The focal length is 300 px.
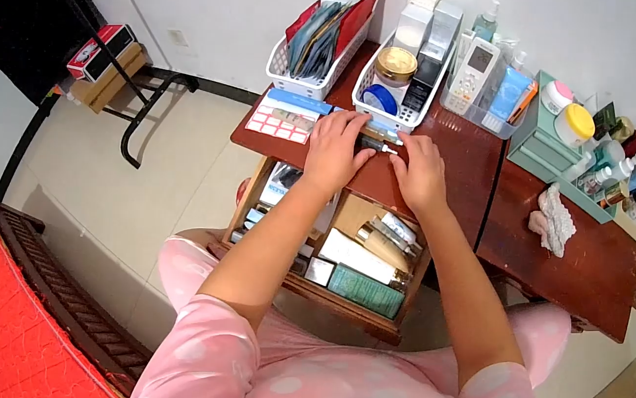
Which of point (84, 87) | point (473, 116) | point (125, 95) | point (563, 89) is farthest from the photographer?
point (125, 95)

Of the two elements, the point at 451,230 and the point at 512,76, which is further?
the point at 512,76

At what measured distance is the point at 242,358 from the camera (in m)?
0.282

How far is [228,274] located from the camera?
0.346 m

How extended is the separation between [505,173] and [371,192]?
0.263 metres

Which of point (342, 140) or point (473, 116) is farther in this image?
point (473, 116)

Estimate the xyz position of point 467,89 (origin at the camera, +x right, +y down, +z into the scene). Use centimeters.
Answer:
(27.2, -21.2, 48.5)

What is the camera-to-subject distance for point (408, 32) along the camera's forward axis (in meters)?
0.450

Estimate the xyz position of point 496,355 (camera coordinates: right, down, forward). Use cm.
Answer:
(23.2, 19.5, 30.0)

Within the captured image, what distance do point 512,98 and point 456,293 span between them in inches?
14.49

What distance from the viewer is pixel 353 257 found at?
55.1 centimetres

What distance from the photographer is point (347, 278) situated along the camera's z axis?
1.723 ft

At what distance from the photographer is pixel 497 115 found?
48.8 centimetres

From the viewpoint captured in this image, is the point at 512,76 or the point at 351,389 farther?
the point at 512,76

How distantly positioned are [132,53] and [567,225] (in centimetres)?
152.8

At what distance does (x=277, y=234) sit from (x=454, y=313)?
0.265 meters

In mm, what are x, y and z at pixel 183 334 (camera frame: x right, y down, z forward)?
(-142, 136, 268)

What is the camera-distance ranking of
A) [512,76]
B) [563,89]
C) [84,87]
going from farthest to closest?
[84,87] > [512,76] > [563,89]

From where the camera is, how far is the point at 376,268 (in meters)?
0.536

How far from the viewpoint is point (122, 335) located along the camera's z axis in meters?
0.682

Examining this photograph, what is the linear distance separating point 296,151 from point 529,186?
1.443 feet

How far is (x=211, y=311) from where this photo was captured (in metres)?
0.299

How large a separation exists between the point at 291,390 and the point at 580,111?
0.579 metres
